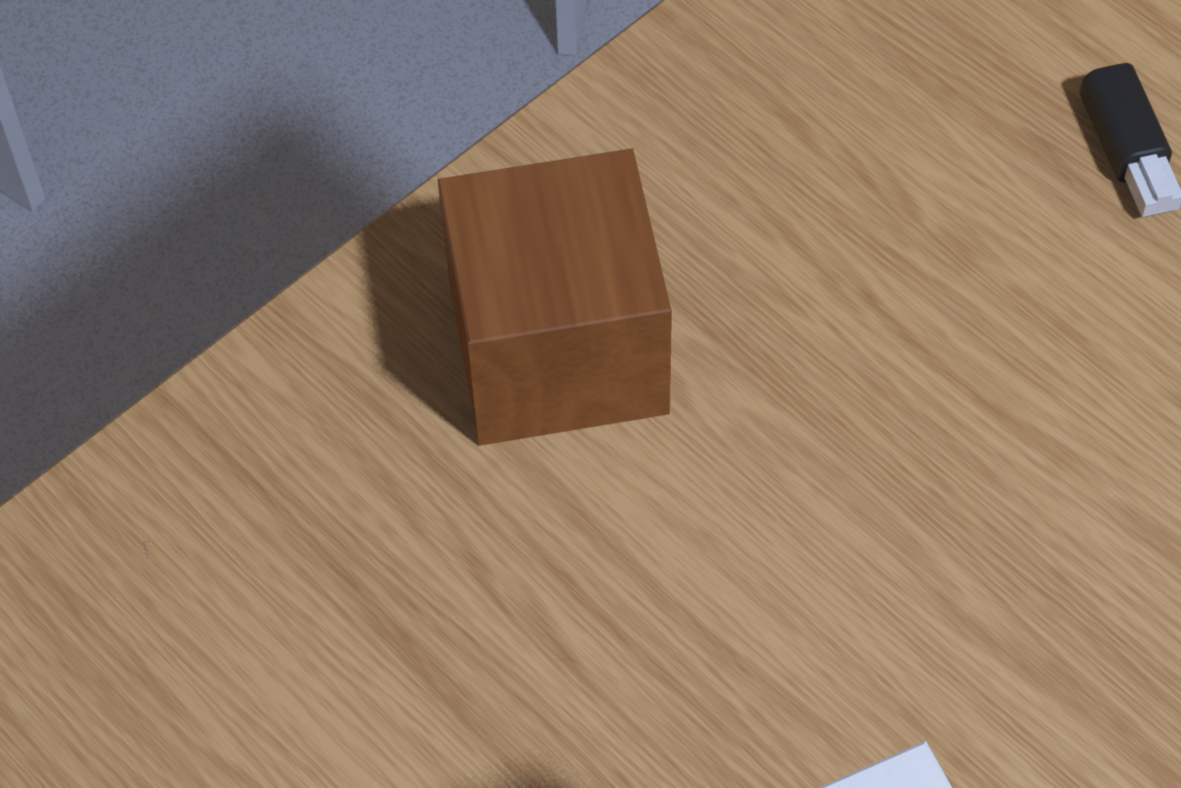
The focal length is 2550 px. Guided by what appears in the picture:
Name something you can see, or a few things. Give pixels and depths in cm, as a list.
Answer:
- plug [1131, 137]: 74.9 cm

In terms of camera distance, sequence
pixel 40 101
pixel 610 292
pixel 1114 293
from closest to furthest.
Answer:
pixel 610 292 < pixel 1114 293 < pixel 40 101

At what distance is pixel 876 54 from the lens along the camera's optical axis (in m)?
0.785

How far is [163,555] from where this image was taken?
700mm

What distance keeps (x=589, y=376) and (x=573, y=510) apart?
0.038 meters

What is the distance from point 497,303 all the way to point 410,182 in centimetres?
121.8

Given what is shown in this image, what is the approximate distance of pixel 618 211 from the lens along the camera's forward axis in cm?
69.0

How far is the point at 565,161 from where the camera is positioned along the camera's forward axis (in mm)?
699

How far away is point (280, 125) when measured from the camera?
1.911m

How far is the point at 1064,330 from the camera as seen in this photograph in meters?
0.732

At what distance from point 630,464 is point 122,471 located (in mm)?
142

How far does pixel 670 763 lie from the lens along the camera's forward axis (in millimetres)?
665

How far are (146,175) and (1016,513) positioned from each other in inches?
50.50

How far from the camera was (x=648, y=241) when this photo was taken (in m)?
0.685

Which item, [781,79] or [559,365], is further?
[781,79]

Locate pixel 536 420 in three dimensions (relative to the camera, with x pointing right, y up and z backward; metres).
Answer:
(-0.015, -0.007, -0.709)

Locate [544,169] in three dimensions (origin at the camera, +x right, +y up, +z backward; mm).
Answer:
(-12, 61, -698)

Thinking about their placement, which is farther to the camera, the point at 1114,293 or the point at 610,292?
the point at 1114,293
